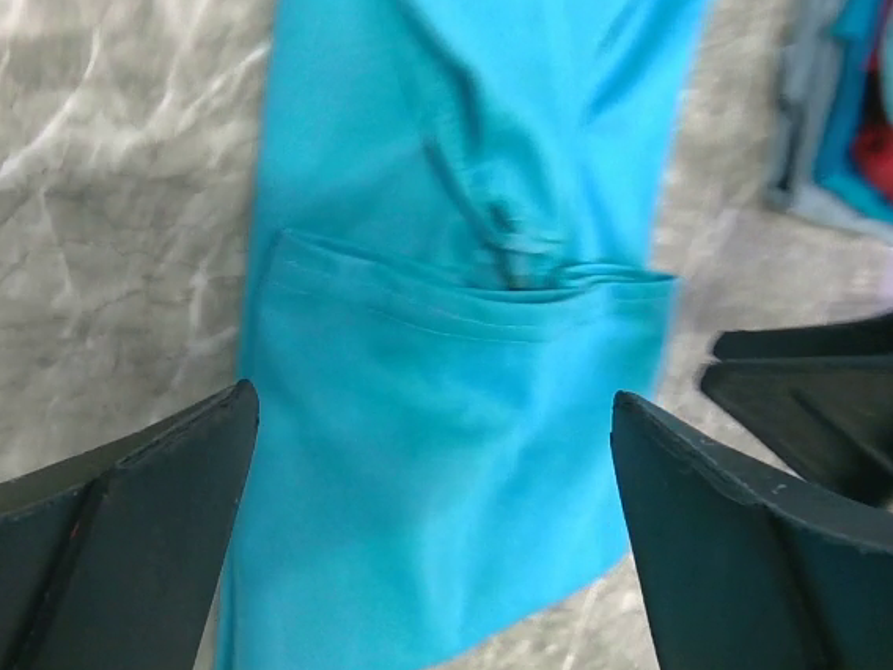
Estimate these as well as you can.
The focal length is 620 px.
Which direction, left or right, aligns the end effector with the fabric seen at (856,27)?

Right.

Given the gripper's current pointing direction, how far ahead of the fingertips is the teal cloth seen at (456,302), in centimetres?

About 7.6 cm.

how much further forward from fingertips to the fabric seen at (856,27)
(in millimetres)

About 320 mm.

